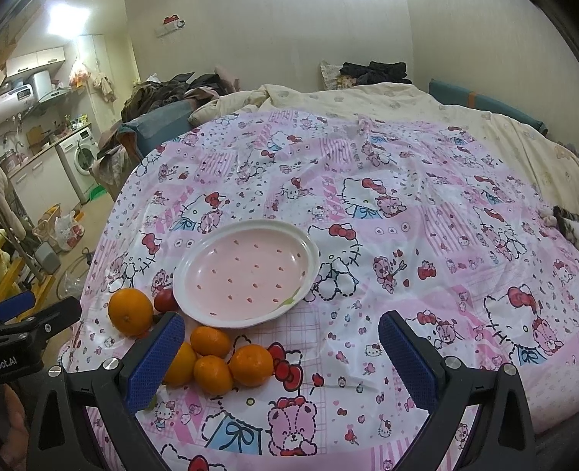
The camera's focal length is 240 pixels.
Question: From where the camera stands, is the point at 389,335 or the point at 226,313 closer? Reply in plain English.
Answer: the point at 389,335

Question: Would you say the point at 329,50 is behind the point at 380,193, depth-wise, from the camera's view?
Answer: yes

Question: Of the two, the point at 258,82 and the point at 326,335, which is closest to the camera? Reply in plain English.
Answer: The closer one is the point at 326,335.

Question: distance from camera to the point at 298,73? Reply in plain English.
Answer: I'd estimate 1365mm.

